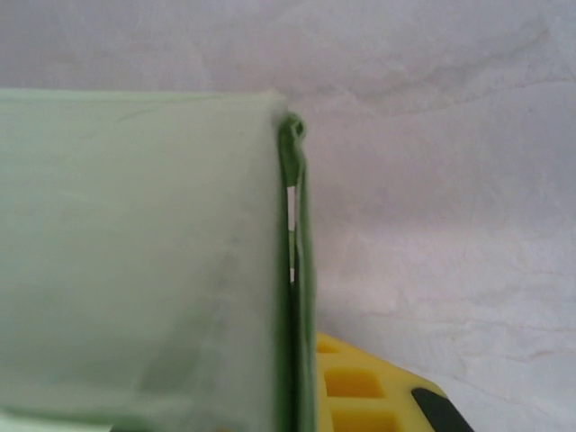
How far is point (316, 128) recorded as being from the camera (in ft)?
0.564

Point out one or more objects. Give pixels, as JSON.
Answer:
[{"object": "doubled green wall", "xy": [295, 270]}]

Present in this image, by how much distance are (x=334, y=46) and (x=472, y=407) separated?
0.187 metres

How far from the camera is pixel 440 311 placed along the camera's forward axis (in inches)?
6.68

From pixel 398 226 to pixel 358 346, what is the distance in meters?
0.062

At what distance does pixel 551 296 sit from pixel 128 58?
0.237m

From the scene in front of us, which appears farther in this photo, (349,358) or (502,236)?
(502,236)

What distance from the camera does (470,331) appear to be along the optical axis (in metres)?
0.169

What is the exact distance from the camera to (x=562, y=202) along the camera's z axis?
16.4cm

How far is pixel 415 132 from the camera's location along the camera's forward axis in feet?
0.552

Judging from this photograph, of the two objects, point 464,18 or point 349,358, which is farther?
point 464,18

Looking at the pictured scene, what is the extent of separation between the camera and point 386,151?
17.0cm

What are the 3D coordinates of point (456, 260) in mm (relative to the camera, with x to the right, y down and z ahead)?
(83, 21, 168)

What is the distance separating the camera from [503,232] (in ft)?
0.546

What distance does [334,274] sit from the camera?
17.3 cm

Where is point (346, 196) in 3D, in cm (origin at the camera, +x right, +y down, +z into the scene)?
(3.1, -1.0, 17.2)
